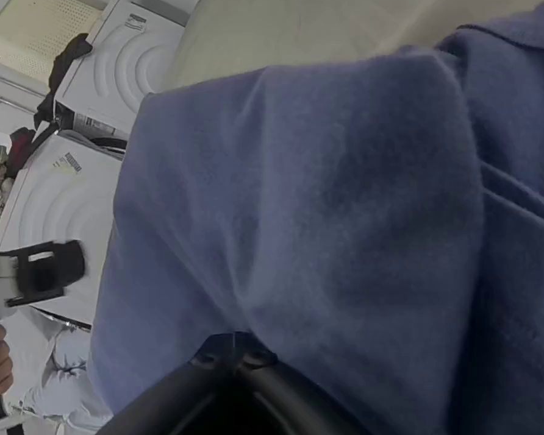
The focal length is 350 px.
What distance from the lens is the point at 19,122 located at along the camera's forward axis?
5.257 feet

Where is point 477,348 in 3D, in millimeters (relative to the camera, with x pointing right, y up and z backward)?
(48, -31, -69)

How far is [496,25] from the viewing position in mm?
73

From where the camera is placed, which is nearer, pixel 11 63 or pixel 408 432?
pixel 408 432

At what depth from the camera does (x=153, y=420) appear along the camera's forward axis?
0.064 m

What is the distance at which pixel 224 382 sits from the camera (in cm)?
8.2

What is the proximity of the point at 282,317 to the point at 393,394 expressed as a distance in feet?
0.116

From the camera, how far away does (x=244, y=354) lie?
94 millimetres

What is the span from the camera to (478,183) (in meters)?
0.069

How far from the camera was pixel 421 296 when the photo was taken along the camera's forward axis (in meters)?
0.072

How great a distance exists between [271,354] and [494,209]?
69 mm

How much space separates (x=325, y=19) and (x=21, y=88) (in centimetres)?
217.4

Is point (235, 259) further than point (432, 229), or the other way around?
point (235, 259)

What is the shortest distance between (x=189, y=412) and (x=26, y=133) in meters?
1.264

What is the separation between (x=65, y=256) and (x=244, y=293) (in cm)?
26.6

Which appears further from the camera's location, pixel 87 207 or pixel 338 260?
pixel 87 207

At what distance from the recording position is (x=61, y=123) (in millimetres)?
1066

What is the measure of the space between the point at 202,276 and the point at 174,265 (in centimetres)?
1.6

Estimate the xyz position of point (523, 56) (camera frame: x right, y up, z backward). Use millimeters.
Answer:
(65, 38, -67)

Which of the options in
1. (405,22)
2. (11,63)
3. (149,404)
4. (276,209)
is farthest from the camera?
(11,63)

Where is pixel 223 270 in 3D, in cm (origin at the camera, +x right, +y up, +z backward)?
(-1.6, -1.8, -11.4)

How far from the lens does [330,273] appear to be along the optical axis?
0.081 meters

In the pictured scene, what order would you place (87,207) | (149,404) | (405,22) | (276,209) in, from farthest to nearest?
(87,207), (405,22), (276,209), (149,404)
